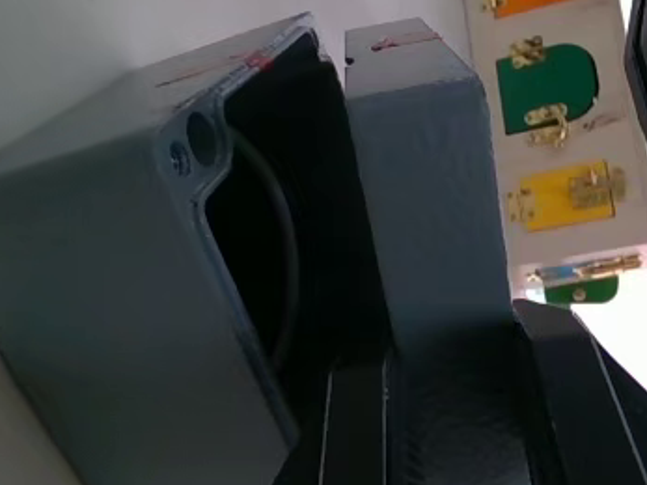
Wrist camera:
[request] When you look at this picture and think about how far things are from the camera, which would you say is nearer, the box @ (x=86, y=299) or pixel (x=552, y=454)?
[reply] Pixel (x=552, y=454)
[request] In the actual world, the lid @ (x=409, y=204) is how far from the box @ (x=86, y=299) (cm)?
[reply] About 4.6 centimeters
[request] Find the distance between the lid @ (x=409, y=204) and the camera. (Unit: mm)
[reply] About 84 millimeters
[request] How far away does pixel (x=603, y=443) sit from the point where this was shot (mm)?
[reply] About 64 millimeters
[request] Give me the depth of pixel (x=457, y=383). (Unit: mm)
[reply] About 90 millimeters
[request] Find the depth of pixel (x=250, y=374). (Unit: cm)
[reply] About 9.9 centimeters
